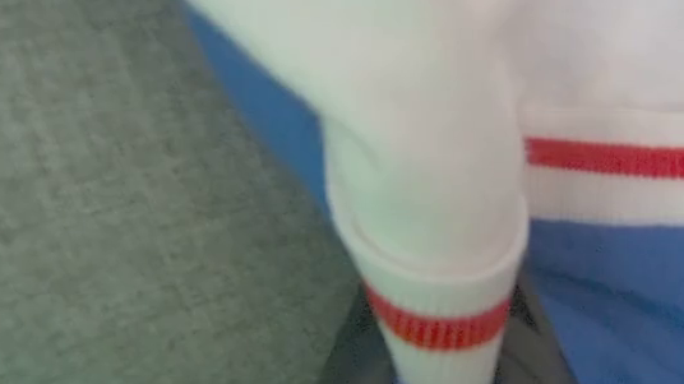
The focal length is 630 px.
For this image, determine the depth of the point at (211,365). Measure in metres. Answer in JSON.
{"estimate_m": 0.083}
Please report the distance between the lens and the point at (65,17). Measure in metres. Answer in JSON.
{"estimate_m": 0.077}
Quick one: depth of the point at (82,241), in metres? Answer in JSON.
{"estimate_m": 0.079}
